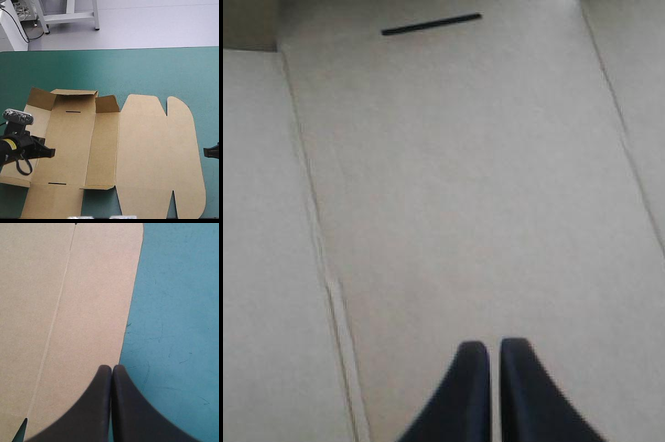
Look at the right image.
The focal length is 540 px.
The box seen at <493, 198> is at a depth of 31.4 cm.
